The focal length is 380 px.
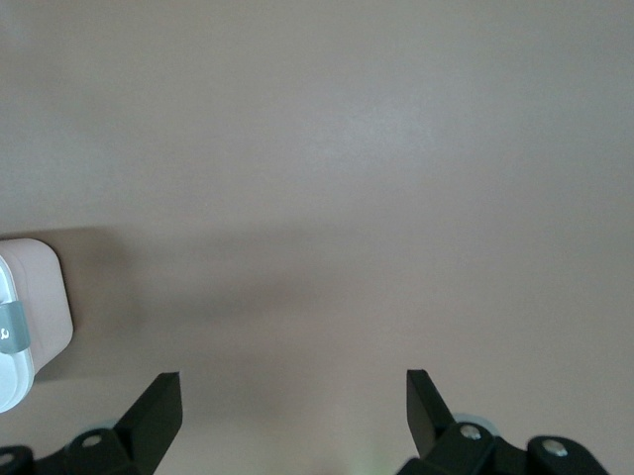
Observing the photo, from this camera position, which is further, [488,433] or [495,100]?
[495,100]

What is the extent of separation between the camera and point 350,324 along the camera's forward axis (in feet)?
2.091

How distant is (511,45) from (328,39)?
0.891ft

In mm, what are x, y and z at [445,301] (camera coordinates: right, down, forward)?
(207, 103, 630)

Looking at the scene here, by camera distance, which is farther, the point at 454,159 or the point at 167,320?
the point at 167,320

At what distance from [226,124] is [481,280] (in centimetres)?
47.6

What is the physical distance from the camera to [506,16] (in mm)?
555

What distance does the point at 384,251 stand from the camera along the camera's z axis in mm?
616

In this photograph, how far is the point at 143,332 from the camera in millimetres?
641

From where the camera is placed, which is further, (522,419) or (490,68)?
(522,419)

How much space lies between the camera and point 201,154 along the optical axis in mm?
592

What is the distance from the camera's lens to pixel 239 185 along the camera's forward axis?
599 millimetres

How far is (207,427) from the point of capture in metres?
0.671

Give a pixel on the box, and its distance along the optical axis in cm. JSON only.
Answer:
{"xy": [44, 287], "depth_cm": 55.7}

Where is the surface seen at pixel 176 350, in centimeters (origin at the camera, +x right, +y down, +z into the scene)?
(-24.1, 18.9, 64.6)

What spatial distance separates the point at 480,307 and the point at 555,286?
0.411 feet

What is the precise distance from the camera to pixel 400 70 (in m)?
0.569

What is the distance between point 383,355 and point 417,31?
51.2 centimetres
